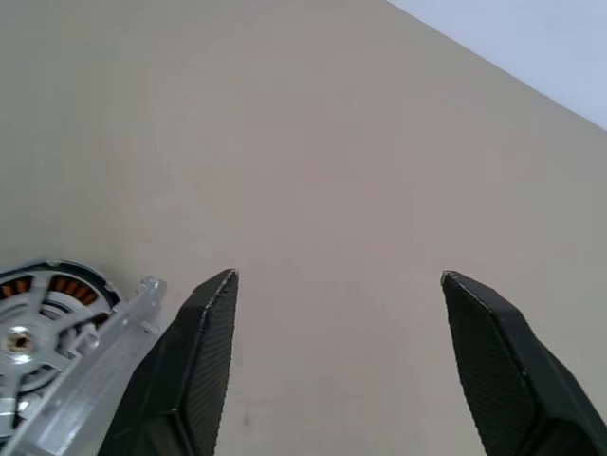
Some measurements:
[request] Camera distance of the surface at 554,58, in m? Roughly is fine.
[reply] 0.46
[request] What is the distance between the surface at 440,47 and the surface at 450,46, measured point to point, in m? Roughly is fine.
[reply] 0.02
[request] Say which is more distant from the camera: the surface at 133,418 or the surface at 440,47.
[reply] surface at 440,47
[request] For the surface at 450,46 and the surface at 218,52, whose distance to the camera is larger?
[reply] surface at 450,46
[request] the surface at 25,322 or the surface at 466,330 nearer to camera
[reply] surface at 466,330
